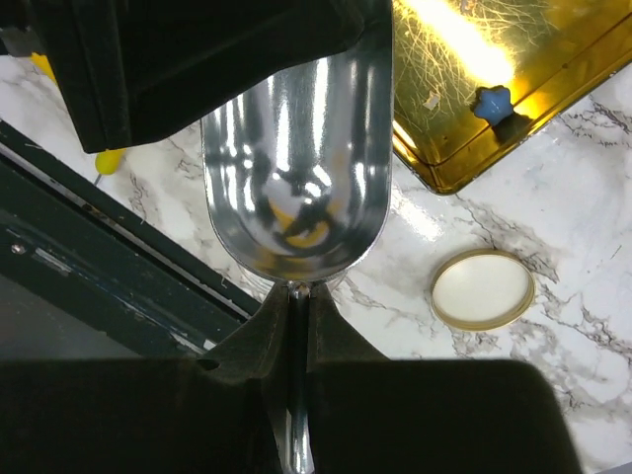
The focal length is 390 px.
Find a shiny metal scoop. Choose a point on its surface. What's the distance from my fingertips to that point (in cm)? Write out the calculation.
Where the fingertips would meet: at (302, 290), depth ≈ 14.9 cm
Shiny metal scoop: at (297, 148), depth ≈ 12.1 cm
Ahead = object depth - fingertip depth = 12.1 - 14.9 = -2.8 cm
Right of the fingertips ≈ 0.0 cm
Down from the fingertips ≈ -4.8 cm
Straight-line distance = √(ahead² + right² + down²) = √((-2.8)² + 0.0² + (-4.8)²) = 5.6 cm
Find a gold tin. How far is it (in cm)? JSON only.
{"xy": [549, 49], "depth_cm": 23.4}
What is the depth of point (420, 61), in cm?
24.6
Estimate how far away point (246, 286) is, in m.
0.366
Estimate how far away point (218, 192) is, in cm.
12.0
